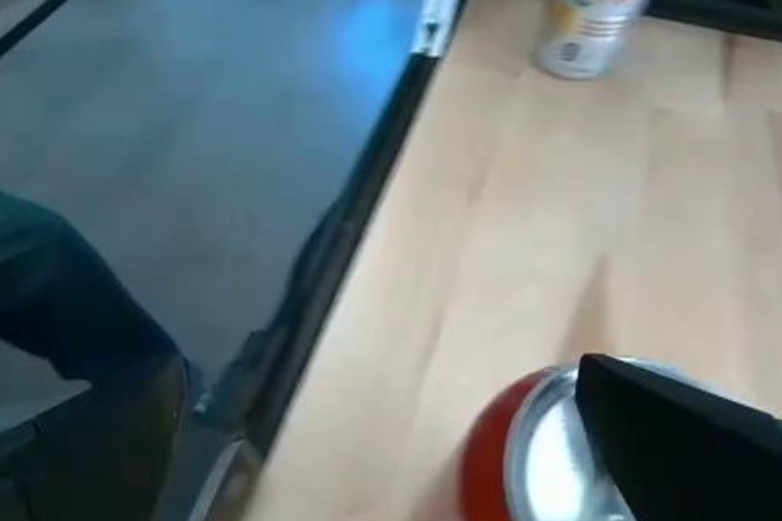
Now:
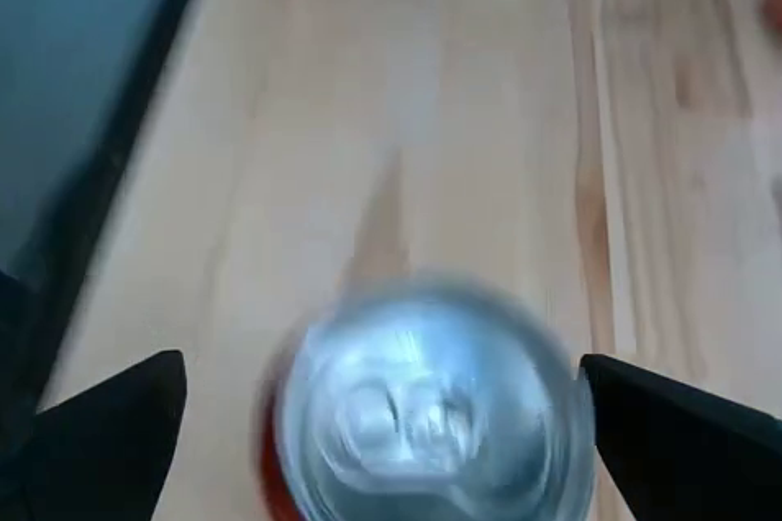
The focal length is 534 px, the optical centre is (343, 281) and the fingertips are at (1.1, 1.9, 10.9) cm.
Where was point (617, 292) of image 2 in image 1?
out of view
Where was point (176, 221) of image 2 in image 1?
[400, 294]
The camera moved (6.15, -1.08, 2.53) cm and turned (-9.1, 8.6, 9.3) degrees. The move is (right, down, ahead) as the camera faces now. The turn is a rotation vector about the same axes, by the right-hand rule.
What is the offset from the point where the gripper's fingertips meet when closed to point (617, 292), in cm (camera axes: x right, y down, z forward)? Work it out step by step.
Match in image 1: out of view, so can't triangulate
Depth ≈ 24.1 cm
Right of the camera = (x − centre x) × depth ÷ focal length = (617 − 343) × 24.1 ÷ 534 = 12.4 cm
Down from the camera = (y − centre y) × depth ÷ focal length = (292 − 281) × 24.1 ÷ 534 = 0.5 cm
From the fingertips = (right, down, depth) − fingertips = (12.4, 0.5, 24.1) − (1.1, 1.9, 10.9) = (11.3, -1.4, 13.2) cm
Would the fingertips close on that exact spot? no
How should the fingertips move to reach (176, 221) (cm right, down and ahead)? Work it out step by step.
Match in image 1: (400, 294)
Lens distortion: small
With the camera's turn undone = (400, 294) rotated by (9.1, -8.6, -9.3) degrees = (314, 206)
Parallax in x = 314 − 176 = 138 px
Pixels from centre = 314 − 343 = -29 px
Depth = (focal length × move right − pixels from centre × move ahead) ÷ parallax = (534 × 6.15 − (-29) × 2.53) ÷ 138 = (3284.1 − (-73.37)) ÷ 138 = 3357.47 ÷ 138 = 24.3 cm
Right of the camera = (x − centre x) × depth ÷ focal length = (176 − 343) × 24.3 ÷ 534 = -7.6 cm
Down from the camera = (y − centre y) × depth ÷ focal length = (221 − 281) × 24.3 ÷ 534 = -2.7 cm
From the fingertips = (right, down, depth) − fingertips = (-7.6, -2.7, 24.3) − (1.1, 1.9, 10.9) = (-8.7, -4.6, 13.4) cm
Would the fingertips close on that exact spot? no
